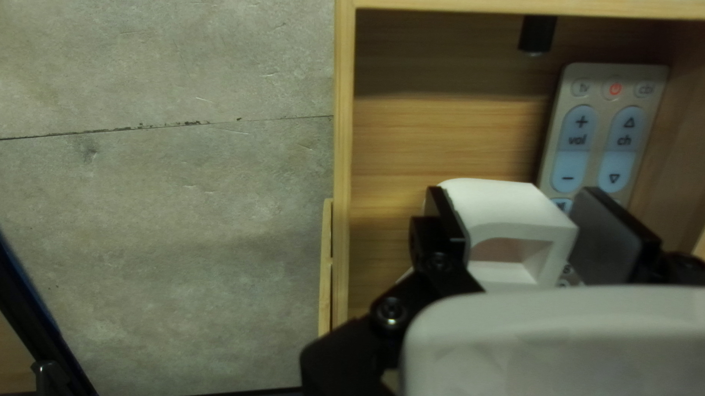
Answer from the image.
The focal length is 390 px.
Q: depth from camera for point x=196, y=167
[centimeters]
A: The camera is 29.6 cm from point x=196, y=167.
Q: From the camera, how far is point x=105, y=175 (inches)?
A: Somewhere near 11.6 in.
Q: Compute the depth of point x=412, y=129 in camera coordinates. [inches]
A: I'd say 7.8 in.
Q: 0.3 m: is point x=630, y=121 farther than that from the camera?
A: no
